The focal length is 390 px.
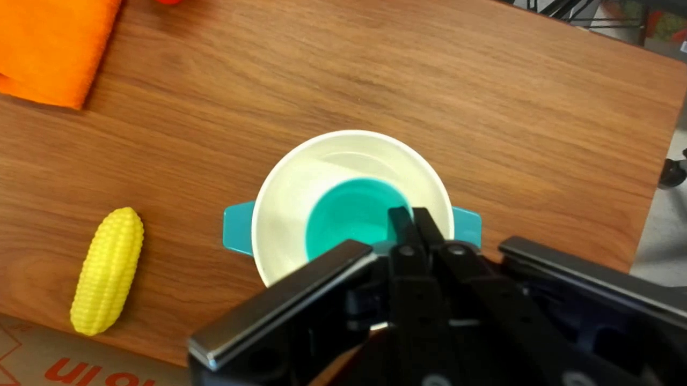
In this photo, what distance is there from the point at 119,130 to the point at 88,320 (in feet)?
0.461

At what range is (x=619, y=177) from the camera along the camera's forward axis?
0.319 m

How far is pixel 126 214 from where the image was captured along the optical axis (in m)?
0.283

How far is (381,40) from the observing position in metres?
0.306

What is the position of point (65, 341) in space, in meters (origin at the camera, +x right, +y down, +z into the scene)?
(-0.210, 0.112, 0.298)

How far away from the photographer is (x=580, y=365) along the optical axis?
2.86 inches

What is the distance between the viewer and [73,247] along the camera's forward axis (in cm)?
30.6

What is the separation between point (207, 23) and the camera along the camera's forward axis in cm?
30.2

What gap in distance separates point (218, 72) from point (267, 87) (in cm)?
3.9

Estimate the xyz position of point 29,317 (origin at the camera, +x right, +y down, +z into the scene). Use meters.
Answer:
(-0.244, 0.096, 0.306)

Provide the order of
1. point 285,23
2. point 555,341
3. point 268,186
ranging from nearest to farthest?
1. point 555,341
2. point 268,186
3. point 285,23

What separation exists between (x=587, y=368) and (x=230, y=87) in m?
0.292

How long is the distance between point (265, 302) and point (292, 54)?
246 mm

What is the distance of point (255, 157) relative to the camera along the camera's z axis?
30.8cm

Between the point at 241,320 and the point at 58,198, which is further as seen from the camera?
the point at 58,198

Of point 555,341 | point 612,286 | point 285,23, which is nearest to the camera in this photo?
point 555,341

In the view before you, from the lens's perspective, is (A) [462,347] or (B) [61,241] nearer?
(A) [462,347]

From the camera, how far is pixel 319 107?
308mm

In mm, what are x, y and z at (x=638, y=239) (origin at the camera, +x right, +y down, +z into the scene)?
(240, 37, 322)

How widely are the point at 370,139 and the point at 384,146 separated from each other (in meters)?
0.011

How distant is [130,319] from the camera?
1.013ft

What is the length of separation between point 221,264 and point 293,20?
198 mm

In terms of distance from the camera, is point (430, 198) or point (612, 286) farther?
point (430, 198)
